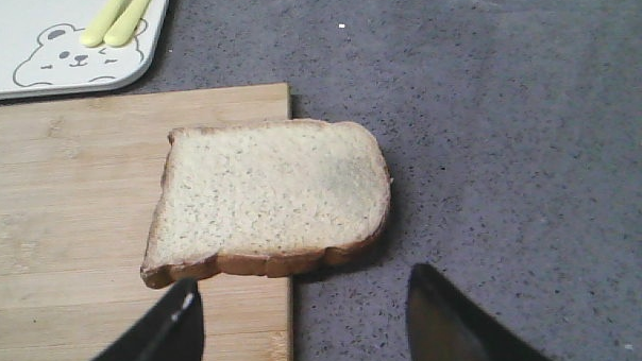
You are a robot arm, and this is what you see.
jaw tips to the bread slice at <282, 198> forward along the gripper's pointing direction	178 mm
lateral gap from the gripper to the bread slice at <282, 198>	Left 14 mm
